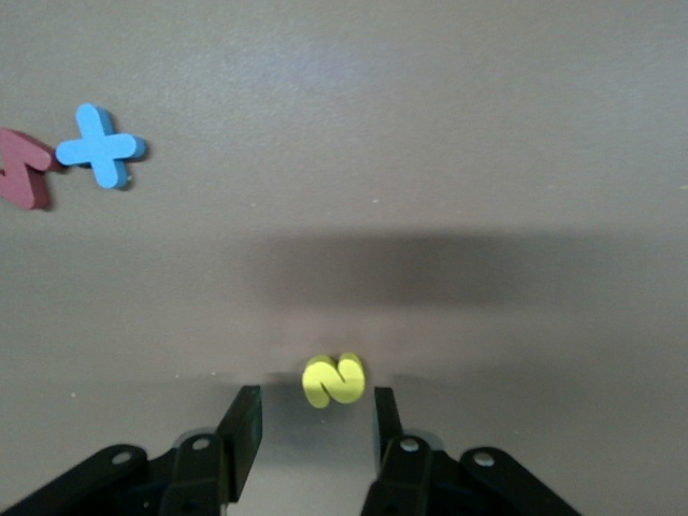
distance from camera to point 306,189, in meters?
0.161

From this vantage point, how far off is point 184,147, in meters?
0.159

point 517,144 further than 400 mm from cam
No

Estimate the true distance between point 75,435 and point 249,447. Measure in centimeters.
9.8

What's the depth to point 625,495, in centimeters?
18.4

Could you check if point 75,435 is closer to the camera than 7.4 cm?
No

